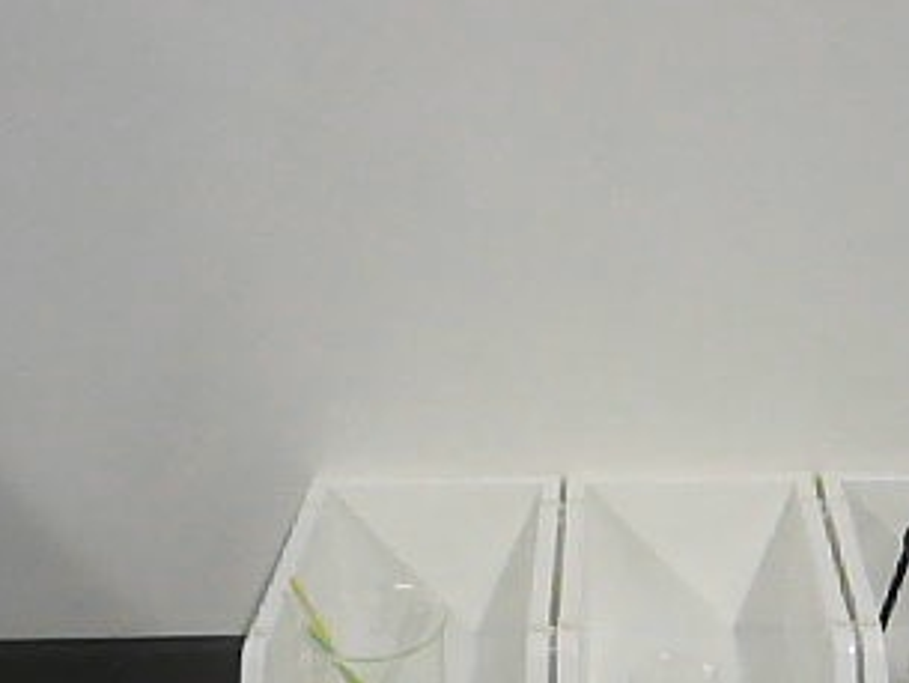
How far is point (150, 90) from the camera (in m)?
0.816
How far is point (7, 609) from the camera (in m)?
0.948
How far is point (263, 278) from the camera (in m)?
0.854
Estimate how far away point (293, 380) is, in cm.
88.0
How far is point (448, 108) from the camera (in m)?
0.820
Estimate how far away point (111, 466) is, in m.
0.908
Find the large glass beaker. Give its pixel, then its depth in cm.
(368, 651), 92.8 cm
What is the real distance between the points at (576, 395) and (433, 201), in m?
0.146
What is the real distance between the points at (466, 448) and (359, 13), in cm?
26.4
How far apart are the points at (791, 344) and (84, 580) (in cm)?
47.3
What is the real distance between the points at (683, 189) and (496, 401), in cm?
17.2
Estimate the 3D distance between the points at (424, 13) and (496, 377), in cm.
21.5
